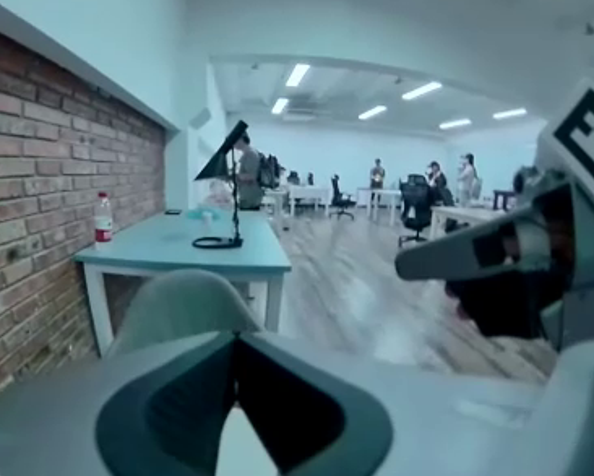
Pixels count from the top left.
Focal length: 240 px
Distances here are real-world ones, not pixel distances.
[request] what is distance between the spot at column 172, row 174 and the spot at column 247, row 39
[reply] 1.34 m
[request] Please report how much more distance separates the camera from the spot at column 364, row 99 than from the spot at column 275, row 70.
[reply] 0.88 m
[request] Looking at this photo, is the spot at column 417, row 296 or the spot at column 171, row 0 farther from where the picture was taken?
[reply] The spot at column 417, row 296
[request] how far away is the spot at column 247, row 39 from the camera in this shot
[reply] 1.67 m
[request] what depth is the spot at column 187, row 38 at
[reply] 1.53 m
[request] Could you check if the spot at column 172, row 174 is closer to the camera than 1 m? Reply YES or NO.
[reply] NO
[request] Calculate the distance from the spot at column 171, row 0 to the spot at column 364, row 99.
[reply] 4.61 m
